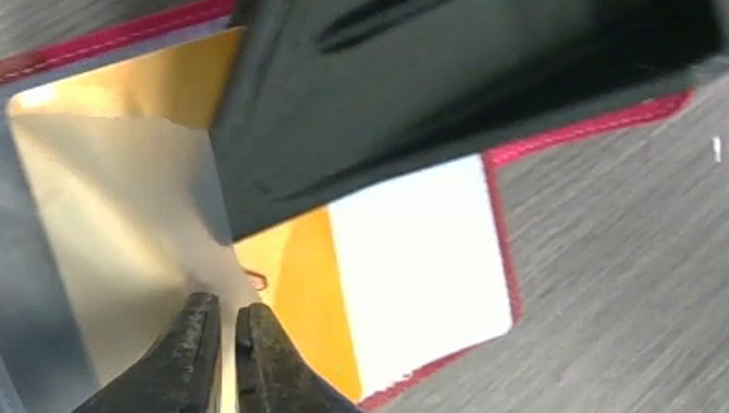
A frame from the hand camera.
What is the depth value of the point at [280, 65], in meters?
0.117 m
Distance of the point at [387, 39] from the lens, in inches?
4.6 in
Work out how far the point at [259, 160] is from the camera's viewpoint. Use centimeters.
12.4 cm
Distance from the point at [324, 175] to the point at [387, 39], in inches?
0.9 in
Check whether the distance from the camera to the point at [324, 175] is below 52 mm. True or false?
false
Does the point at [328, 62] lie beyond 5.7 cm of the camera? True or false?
true
